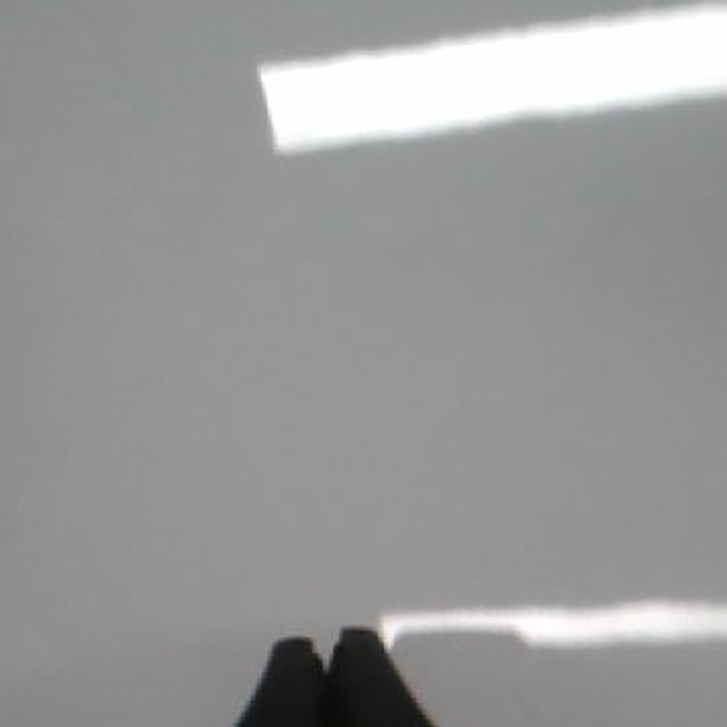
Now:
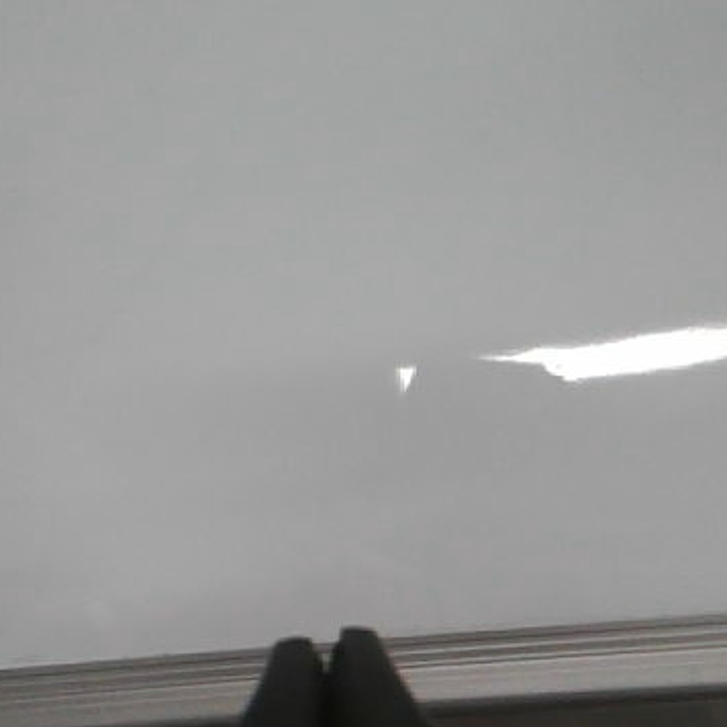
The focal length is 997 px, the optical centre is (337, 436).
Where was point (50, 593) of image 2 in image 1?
[5, 672]
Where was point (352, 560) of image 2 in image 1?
hidden
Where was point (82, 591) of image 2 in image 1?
[39, 672]
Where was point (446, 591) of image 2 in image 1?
out of view
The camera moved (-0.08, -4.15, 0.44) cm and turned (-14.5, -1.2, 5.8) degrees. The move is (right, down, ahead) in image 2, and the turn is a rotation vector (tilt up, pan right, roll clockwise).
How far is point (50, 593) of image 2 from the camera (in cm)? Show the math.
Same point in image 1: (5, 672)
Lens distortion: small
Corrected for the turn = (5, 672) rotated by (14.5, 1.2, -5.8) degrees = (50, 445)
Disparity in y = 445 − 593 = -148 px
Pixels from centre = 445 − 436 = 9 px
Depth = (focal length × move down − pixels from centre × move ahead) / disparity = (997 × (-4.15) − 9 × 0.44) / (-148) = (-4137.55 − 3.96) / (-148) = -4141.51 / (-148) = 28.0 cm
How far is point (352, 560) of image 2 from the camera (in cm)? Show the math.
Same point in image 1: hidden, so can't triangulate
Depth by eye ≈ 26.6 cm
